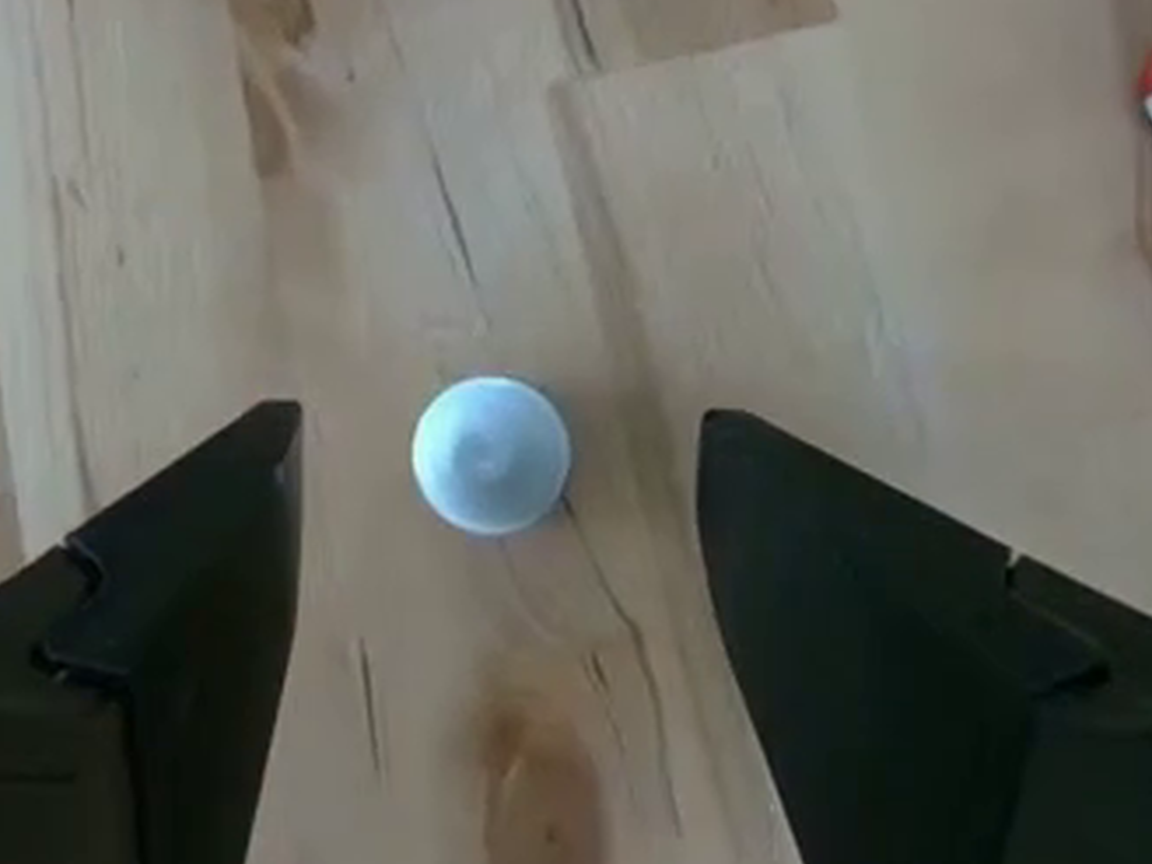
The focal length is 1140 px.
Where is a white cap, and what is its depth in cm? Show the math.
Pixel: (491, 449)
Edge pixels: (414, 456), (568, 456)
Apparent span = 568 − 414 = 154 px
True span ≈ 1.7 cm
Depth = focal length × true span ÷ apparent span = 1140 × 1.7 ÷ 154 = 12.6 cm
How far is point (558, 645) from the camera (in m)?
0.156
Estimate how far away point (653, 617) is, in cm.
15.5
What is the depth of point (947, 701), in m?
0.067
